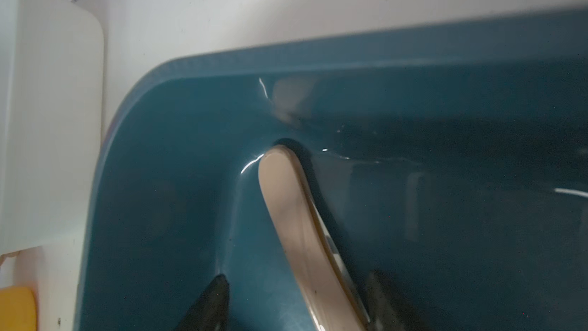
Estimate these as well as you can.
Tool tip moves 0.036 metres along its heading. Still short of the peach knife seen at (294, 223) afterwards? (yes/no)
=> no
